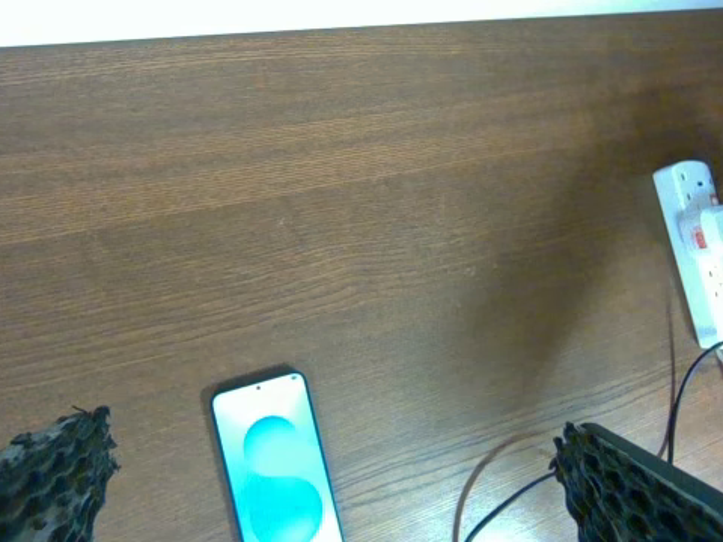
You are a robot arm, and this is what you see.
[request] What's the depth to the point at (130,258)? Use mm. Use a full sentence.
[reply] The range from the camera to the point at (130,258) is 367 mm.
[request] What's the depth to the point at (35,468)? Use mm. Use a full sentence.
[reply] The range from the camera to the point at (35,468) is 73 mm.
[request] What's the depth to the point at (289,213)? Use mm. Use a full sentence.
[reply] The range from the camera to the point at (289,213) is 414 mm.
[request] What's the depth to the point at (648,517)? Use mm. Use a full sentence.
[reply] The range from the camera to the point at (648,517) is 74 mm.
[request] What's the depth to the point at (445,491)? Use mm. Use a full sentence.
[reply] The range from the camera to the point at (445,491) is 424 mm.
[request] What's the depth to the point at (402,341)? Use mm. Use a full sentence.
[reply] The range from the camera to the point at (402,341) is 431 mm.
